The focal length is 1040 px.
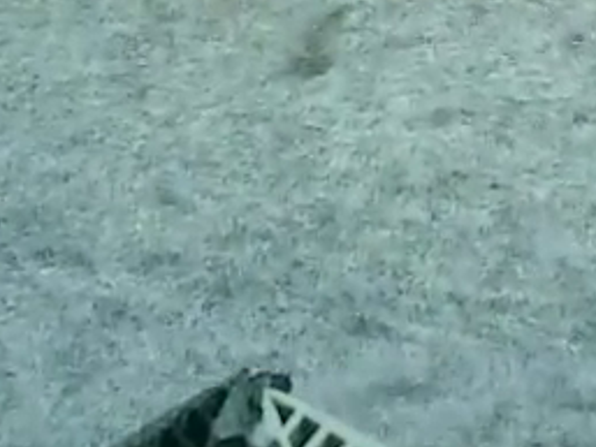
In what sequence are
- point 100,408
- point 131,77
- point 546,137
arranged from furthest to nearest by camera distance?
point 131,77
point 546,137
point 100,408

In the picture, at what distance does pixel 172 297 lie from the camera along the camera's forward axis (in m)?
0.230

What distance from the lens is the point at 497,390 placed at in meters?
0.210

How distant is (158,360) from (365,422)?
1.81 inches

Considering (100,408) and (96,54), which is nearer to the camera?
(100,408)

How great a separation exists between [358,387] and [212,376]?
1.20 inches

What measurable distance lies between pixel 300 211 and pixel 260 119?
0.032 m

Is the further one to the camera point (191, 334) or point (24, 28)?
point (24, 28)

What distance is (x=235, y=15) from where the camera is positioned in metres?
0.286

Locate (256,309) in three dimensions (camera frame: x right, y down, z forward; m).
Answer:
(-0.009, 0.019, 0.227)

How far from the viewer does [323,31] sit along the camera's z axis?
279 millimetres

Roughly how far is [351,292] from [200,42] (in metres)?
0.091

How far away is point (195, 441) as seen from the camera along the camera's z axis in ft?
0.397

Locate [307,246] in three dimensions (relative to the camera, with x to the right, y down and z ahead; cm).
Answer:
(0.2, 0.5, 23.6)

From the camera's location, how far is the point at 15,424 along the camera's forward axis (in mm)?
214

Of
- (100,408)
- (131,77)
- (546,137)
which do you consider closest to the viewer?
(100,408)

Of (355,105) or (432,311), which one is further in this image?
(355,105)

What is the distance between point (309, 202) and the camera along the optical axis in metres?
0.244

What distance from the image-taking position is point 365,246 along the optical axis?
0.235 metres

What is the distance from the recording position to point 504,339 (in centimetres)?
21.7

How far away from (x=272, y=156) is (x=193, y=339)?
0.054 meters

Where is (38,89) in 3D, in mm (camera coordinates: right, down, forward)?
(-67, -35, 273)

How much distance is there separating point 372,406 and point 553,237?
0.191 ft
